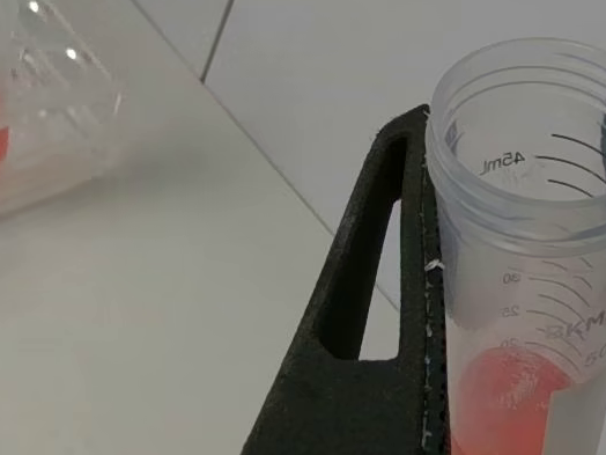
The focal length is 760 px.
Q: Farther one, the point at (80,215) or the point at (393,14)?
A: the point at (80,215)
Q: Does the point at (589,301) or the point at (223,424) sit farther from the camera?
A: the point at (223,424)
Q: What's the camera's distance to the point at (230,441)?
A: 395 millimetres
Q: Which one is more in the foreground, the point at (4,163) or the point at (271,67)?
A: the point at (4,163)
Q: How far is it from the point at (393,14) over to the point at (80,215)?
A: 202 millimetres
